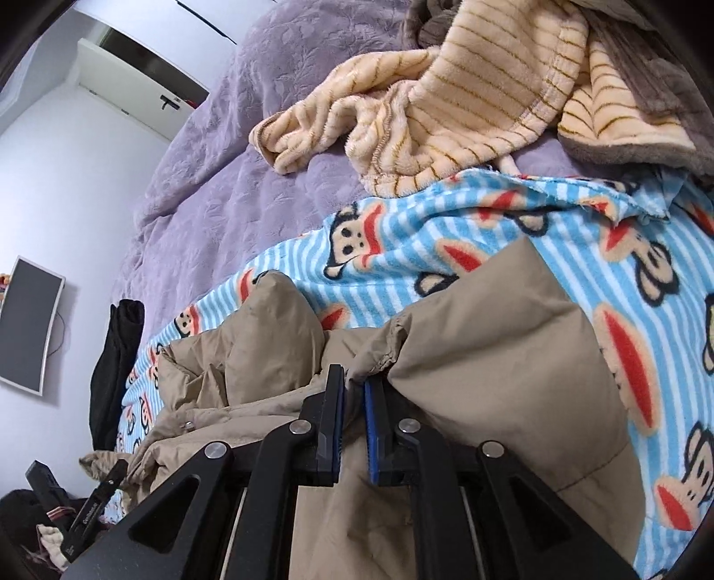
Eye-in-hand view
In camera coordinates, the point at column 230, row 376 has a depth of 8.0 inches.
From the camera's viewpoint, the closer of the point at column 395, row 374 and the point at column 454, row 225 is the point at column 395, row 374.
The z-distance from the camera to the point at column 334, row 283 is 9.5 inches.
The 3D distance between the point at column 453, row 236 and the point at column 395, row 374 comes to 4.1 inches.
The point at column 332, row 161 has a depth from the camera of 12.2 inches.
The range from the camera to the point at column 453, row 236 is 6.6 inches.
